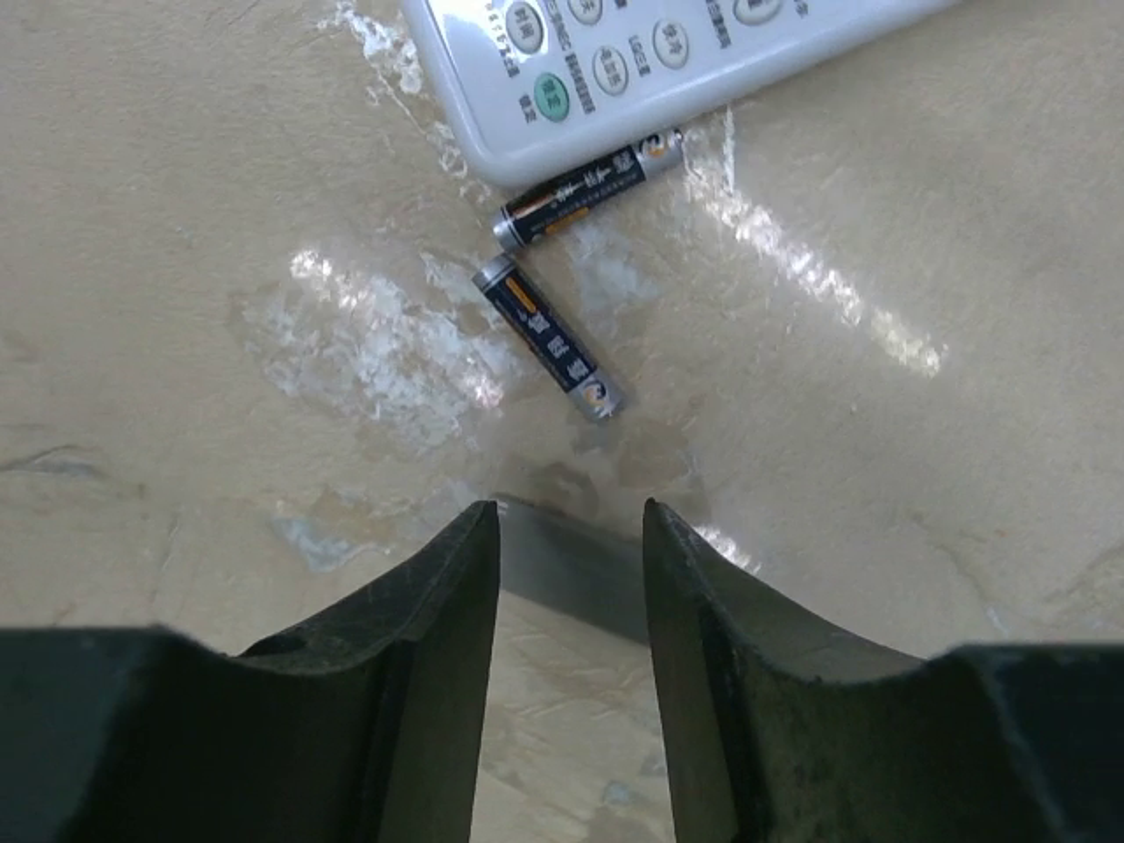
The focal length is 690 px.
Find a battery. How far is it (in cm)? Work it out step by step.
Position in the image: (568, 197)
Endpoints: (494, 235), (681, 141)
Apparent span = √((681 - 494)² + (235 - 141)²) = 209 px
True span ≈ 4.3 cm
Depth = focal length × true span / apparent span = 690 × 4.3 / 209 = 14.2 cm
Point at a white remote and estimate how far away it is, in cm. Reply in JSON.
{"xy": [548, 83], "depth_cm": 12.3}
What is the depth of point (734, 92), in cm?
12.5
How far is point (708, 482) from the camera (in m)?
0.17
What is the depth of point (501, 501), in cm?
17.3
